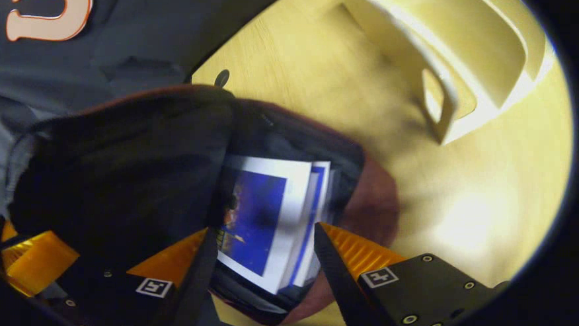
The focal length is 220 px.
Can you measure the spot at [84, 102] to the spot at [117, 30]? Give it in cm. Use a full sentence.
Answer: The real-world distance between the spot at [84, 102] and the spot at [117, 30] is approximately 31.9 cm.
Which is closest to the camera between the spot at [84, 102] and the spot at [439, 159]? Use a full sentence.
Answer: Checking the spot at [84, 102] against the spot at [439, 159], the one with less depth is the spot at [439, 159].
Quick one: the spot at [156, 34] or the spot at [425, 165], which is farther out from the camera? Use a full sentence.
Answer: Between the spot at [425, 165] and the spot at [156, 34], the greater distance from the camera belongs to the spot at [156, 34].
